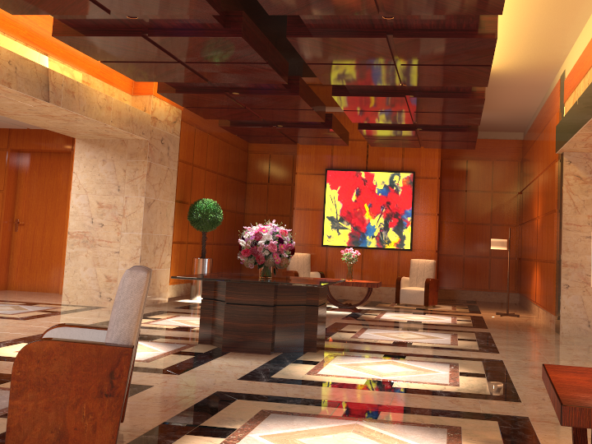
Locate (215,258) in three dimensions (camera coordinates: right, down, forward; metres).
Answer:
(-1.82, 0.82, 16.88)

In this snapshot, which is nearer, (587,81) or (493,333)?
(587,81)

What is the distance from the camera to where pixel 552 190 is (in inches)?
454

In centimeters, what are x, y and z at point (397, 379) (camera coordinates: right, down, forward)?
(90, 138, 646)

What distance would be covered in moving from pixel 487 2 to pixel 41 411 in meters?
4.63

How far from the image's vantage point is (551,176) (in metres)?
11.8

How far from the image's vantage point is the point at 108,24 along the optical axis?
7.81m

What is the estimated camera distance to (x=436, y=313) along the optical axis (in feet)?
44.2

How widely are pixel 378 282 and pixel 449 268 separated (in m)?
5.08

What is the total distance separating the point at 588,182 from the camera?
10.7 m

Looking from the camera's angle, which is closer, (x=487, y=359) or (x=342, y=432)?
(x=342, y=432)

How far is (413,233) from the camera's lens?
15.8 m

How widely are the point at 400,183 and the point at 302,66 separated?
4592 mm

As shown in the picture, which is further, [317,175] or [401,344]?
[317,175]

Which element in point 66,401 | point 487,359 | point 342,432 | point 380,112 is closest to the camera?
point 66,401

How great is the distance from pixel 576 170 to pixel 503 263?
709 cm

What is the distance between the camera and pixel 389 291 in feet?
52.3

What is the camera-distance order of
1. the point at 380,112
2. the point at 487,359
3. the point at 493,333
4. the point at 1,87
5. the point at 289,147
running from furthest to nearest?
the point at 289,147 > the point at 380,112 > the point at 493,333 > the point at 1,87 > the point at 487,359

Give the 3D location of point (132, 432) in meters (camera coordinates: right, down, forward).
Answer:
(-0.94, 1.22, 4.39)

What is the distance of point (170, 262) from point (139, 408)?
27.9 ft

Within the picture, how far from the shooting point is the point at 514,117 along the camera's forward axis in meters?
15.8

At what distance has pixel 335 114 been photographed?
16.3 metres

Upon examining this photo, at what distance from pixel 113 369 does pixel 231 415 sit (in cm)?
130
